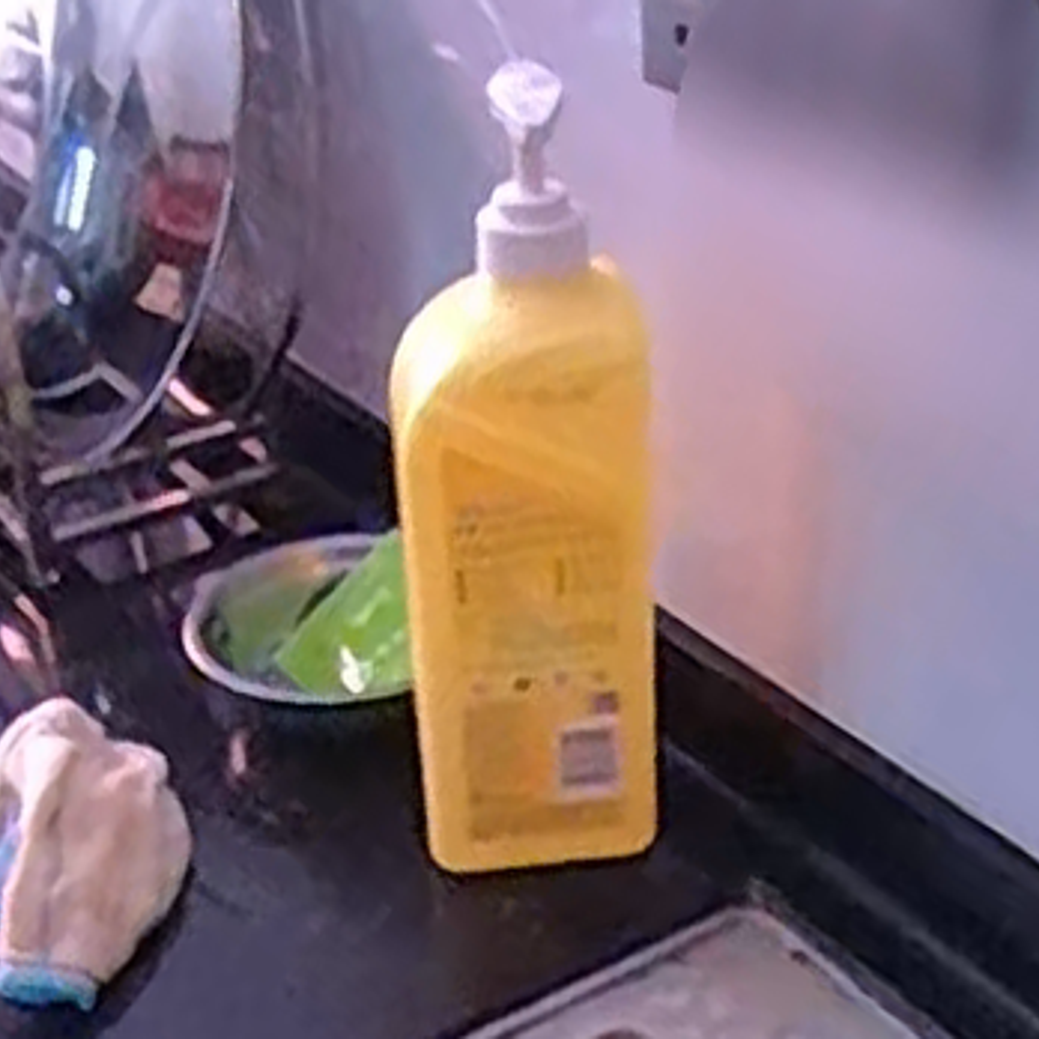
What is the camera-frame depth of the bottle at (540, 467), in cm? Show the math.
Opposite edges: (515, 61), (530, 869)
Actual size across the line of sight ≈ 27.5 cm
Size in the image = √((530 − 515)² + (869 − 61)²) = 808 px
Focal length ≈ 1880 px
Distance from the camera = focal length × actual size / size in the image = 1880 × 27.5 / 808 = 64.0 cm
